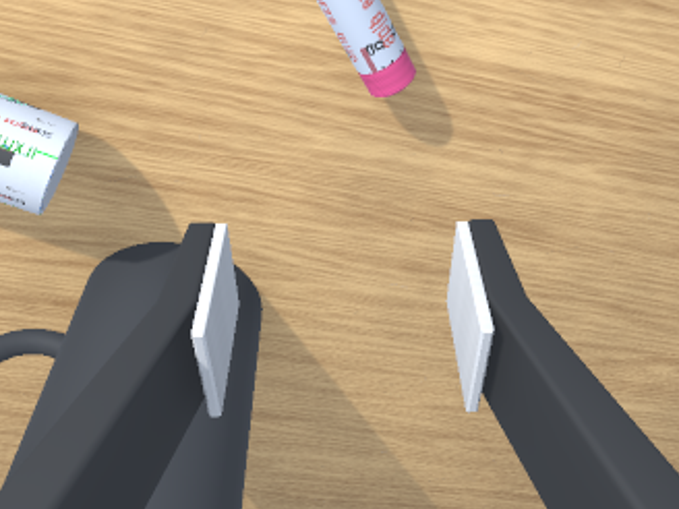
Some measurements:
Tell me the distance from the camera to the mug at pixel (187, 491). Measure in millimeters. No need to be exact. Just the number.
198
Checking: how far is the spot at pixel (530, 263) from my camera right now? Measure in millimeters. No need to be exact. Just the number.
276
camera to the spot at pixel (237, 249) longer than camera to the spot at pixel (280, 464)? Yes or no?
no
